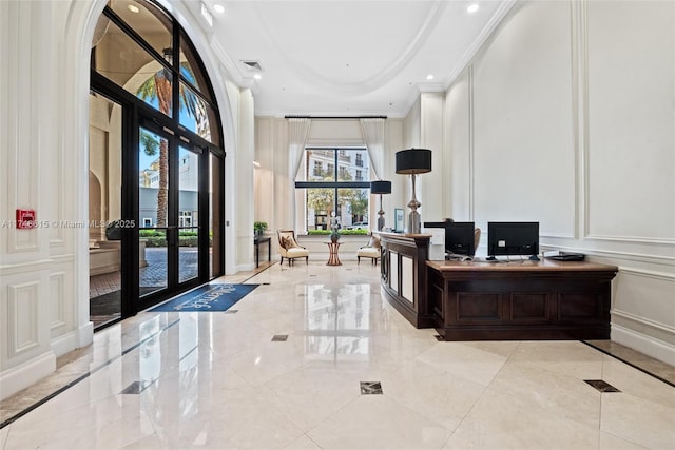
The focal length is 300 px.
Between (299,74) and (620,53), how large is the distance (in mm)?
5529

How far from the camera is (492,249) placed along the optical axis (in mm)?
3242

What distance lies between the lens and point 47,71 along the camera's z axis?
7.49ft

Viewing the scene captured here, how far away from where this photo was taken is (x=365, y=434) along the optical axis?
163 cm

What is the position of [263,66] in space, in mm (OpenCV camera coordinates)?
(-1592, -3388, 6449)

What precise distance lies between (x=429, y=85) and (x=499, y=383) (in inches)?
265

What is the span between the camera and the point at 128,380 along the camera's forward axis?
2.20 m

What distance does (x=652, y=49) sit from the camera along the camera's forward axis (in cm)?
255

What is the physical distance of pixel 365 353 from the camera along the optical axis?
2670 mm

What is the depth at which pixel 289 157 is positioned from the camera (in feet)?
29.3

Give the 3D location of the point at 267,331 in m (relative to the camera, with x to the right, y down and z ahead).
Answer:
(-0.75, 1.14, 3.23)

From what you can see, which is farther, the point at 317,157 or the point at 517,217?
the point at 317,157

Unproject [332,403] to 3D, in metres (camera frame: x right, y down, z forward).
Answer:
(-0.03, 1.13, 1.92)

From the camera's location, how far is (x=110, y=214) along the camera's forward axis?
352 cm

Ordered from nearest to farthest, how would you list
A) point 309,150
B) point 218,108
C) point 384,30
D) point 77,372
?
point 77,372 < point 384,30 < point 218,108 < point 309,150

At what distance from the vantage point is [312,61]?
6391 mm

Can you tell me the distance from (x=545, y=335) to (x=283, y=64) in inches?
255

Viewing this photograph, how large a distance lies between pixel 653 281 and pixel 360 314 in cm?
280

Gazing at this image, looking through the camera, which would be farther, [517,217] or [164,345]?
[517,217]

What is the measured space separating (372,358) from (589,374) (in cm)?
163

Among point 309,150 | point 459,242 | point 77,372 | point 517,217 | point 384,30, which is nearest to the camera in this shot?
point 77,372

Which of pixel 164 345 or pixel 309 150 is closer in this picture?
pixel 164 345

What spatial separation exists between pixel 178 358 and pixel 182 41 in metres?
5.19
